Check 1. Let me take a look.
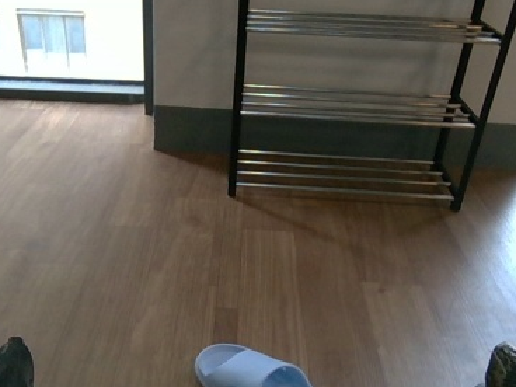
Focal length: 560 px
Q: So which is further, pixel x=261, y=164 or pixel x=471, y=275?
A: pixel x=261, y=164
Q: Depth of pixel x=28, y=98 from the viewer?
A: 1.72 m
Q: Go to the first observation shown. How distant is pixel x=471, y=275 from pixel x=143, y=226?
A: 0.60 m
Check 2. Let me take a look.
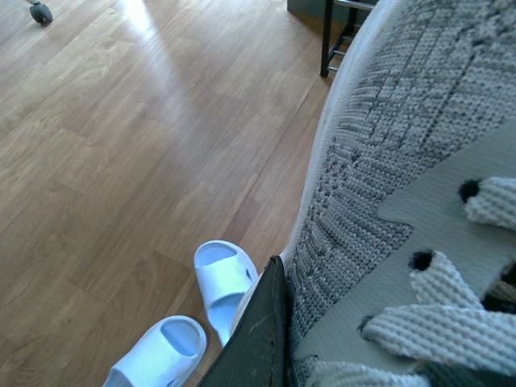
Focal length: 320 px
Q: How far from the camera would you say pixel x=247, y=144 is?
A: 0.70 m
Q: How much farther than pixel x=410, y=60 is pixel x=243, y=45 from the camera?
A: 0.81 m
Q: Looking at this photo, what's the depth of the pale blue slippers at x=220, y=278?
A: 0.49 m
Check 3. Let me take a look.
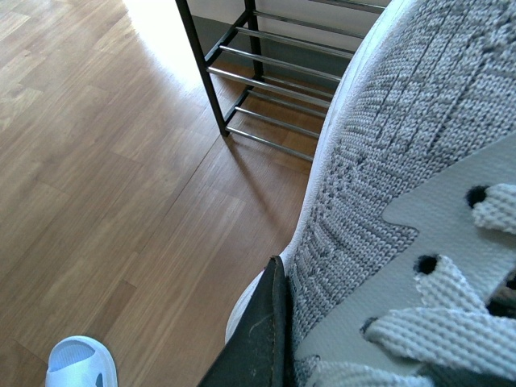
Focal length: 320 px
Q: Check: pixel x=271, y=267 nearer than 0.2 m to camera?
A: yes
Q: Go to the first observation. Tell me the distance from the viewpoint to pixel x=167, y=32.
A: 1.26 m
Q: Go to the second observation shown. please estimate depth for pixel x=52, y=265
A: 0.63 m
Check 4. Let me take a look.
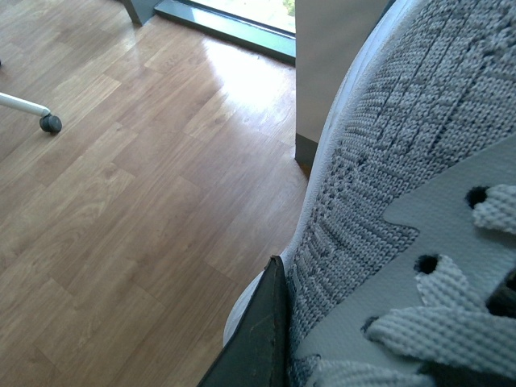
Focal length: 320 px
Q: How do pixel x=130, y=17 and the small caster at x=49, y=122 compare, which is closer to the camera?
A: the small caster at x=49, y=122
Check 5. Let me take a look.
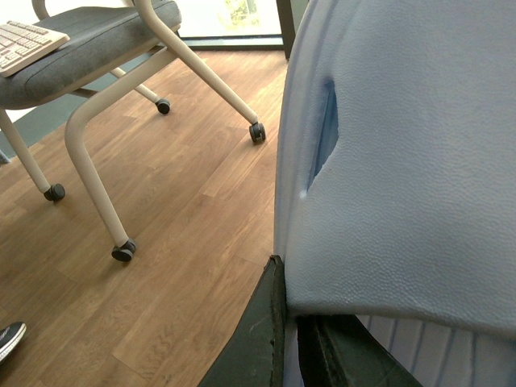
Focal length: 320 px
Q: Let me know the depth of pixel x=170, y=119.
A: 1.27 m
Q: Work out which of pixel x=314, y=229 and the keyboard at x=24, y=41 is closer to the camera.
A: pixel x=314, y=229
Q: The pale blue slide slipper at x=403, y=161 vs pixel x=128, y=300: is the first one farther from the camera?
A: no
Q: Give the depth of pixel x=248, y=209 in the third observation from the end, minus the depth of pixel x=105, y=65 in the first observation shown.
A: -1.22 m
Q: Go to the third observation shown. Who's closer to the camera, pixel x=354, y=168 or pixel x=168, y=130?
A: pixel x=354, y=168
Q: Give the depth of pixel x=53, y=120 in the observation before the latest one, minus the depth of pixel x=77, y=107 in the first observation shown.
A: -0.71 m
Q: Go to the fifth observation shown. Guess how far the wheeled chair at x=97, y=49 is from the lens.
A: 0.62 m
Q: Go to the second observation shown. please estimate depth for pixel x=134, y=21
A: 1.03 m
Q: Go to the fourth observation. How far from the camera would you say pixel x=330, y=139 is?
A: 0.09 m
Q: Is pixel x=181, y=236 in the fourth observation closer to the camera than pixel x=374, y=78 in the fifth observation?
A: no
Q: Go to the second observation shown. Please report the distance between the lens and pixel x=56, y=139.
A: 0.80 m
